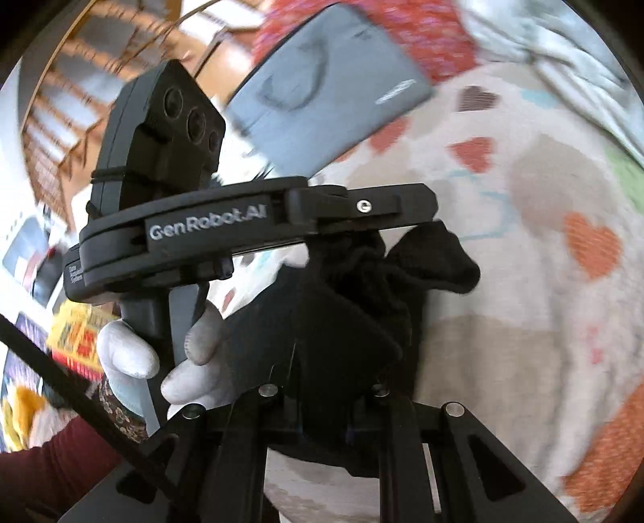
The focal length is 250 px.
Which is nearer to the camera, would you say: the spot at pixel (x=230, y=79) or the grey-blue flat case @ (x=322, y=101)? grey-blue flat case @ (x=322, y=101)
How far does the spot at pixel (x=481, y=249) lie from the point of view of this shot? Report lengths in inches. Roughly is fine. 6
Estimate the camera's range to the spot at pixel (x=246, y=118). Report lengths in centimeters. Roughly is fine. 47
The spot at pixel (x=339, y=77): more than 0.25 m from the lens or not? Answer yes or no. yes
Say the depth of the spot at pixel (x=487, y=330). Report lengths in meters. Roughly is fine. 0.13
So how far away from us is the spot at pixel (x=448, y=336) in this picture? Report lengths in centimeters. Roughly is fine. 15
